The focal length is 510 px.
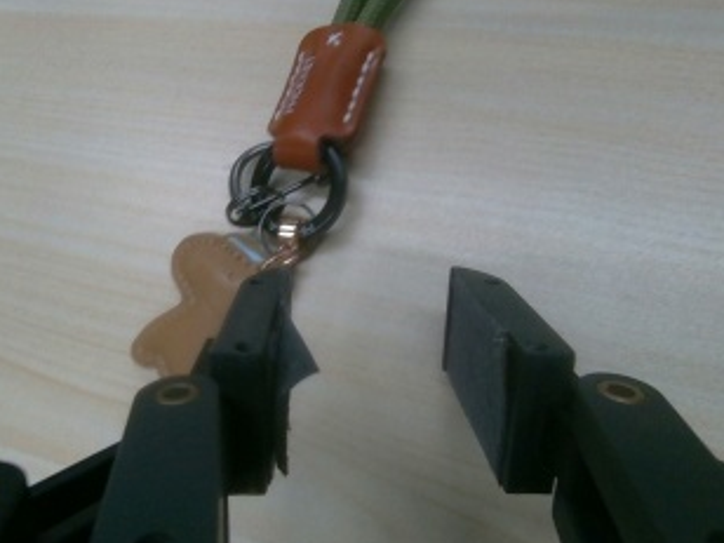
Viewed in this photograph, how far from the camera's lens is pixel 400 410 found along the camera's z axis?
12.4 cm

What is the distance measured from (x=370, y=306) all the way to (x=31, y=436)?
100 mm

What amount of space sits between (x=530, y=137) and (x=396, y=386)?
6.9 centimetres

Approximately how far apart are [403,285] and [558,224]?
0.130ft

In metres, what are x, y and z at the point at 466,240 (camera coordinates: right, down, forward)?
(0.025, -0.008, 0.128)

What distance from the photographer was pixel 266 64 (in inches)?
5.62

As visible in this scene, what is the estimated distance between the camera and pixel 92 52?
15.2 cm

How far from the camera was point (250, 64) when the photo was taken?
143 millimetres

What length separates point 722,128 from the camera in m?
0.12

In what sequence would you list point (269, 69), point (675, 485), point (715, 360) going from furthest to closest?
point (269, 69), point (715, 360), point (675, 485)

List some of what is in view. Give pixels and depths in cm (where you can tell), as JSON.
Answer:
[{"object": "green cord", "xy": [372, 3]}, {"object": "little tan charm", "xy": [189, 302], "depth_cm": 13.1}, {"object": "keychain", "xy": [297, 168], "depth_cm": 13.2}]

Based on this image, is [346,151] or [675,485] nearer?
[675,485]

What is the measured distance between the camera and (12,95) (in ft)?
0.50

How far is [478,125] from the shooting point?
132 mm

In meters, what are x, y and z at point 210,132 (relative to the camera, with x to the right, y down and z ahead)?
(-0.043, -0.039, 0.142)

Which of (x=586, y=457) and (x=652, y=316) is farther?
(x=652, y=316)

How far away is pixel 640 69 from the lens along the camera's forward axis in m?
0.13
